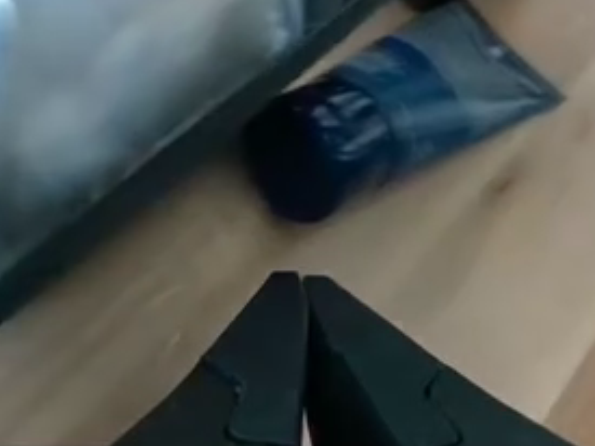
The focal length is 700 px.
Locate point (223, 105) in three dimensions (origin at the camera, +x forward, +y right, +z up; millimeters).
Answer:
(113, -12, 19)

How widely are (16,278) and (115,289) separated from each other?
0.058m

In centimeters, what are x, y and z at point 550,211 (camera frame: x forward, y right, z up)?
(19.3, 6.7, 0.3)

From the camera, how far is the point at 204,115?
11.1 cm

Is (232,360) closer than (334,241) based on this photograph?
Yes

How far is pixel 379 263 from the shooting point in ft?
0.557

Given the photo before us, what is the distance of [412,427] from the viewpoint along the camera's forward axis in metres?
0.064

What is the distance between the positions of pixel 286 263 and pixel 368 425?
0.309 ft

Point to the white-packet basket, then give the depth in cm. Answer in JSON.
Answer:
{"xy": [104, 206], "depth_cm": 10.0}

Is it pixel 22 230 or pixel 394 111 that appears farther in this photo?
pixel 394 111

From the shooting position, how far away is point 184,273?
15.4 cm

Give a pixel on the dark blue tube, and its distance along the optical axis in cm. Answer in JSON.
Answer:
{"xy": [397, 120], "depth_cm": 15.8}

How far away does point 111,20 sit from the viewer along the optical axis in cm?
8.6

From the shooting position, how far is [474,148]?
19.4 cm

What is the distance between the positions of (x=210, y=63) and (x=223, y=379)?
0.182ft

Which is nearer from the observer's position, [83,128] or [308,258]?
[83,128]

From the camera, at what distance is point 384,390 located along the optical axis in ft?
0.232

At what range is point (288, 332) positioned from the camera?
0.084 meters

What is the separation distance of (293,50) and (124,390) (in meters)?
0.074
